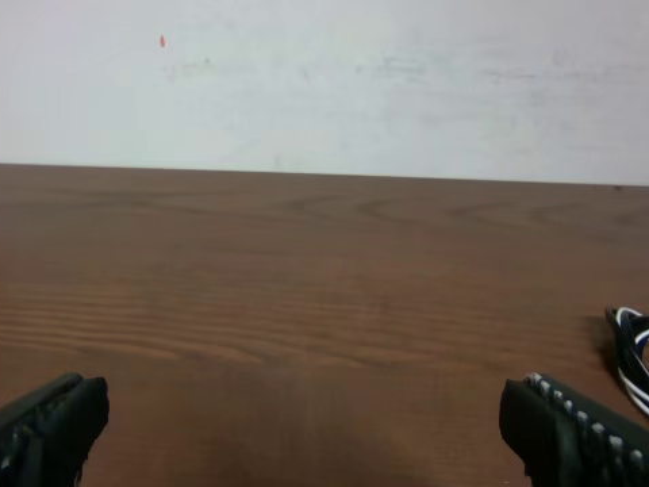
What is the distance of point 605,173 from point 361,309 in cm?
45.4

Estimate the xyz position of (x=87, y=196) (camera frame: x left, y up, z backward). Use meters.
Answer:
(0.293, 0.058, -0.529)

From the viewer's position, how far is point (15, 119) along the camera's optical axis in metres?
0.574

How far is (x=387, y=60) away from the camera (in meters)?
0.538

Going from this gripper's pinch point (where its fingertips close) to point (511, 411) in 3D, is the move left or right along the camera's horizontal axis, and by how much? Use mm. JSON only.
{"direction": "right", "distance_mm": 43}

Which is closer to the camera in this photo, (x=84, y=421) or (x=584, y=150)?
(x=84, y=421)

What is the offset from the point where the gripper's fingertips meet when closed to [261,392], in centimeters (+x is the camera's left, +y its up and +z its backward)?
(3.8, -6.7, -19.9)

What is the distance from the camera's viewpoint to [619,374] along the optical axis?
0.310 m

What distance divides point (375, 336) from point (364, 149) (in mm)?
318

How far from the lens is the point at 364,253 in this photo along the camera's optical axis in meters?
0.446

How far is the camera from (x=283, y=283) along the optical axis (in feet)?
1.305

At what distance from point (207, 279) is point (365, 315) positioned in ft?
0.483

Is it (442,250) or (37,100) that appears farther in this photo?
(37,100)

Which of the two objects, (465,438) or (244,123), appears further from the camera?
(244,123)

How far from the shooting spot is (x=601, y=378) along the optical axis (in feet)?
1.052

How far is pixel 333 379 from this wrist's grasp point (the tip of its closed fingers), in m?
0.221

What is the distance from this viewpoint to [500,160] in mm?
604

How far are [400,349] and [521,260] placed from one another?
19.1 cm

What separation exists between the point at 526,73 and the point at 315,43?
262 millimetres

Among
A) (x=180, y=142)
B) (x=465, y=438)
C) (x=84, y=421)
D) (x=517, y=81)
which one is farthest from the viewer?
(x=180, y=142)

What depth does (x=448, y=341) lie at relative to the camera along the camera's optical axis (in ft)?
1.131

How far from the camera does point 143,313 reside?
355 mm

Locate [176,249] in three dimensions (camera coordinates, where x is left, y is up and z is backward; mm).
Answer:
(150, -6, -438)

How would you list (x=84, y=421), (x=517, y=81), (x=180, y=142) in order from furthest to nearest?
1. (x=180, y=142)
2. (x=517, y=81)
3. (x=84, y=421)

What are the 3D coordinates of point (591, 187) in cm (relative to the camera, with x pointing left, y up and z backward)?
(-36.6, 7.7, -61.4)

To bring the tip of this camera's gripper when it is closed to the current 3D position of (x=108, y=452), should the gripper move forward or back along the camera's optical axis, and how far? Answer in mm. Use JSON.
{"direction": "forward", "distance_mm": 157}

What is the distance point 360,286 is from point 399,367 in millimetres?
98
